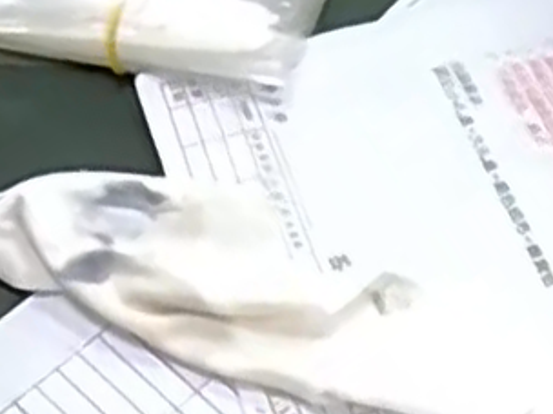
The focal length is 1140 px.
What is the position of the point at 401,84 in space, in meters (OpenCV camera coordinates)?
(0.037, -0.036, 0.347)

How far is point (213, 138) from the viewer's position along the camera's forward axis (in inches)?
13.07

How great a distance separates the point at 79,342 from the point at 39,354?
0.01 m

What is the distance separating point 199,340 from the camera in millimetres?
291

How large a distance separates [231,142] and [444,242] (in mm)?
68

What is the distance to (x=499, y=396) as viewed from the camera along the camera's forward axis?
0.29m

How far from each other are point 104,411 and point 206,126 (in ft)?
0.30

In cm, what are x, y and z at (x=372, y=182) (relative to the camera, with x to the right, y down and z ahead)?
(2.7, -0.7, 32.4)

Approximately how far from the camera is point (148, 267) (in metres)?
0.30

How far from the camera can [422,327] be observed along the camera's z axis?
29.8 centimetres

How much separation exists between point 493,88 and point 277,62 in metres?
0.07

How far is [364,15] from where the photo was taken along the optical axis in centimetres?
36.4

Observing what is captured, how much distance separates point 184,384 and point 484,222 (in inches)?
3.73

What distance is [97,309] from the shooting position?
295mm

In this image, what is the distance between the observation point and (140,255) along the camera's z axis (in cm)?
30.4

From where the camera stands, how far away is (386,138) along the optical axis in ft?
1.09

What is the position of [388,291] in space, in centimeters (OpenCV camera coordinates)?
(2.9, 2.2, 30.1)
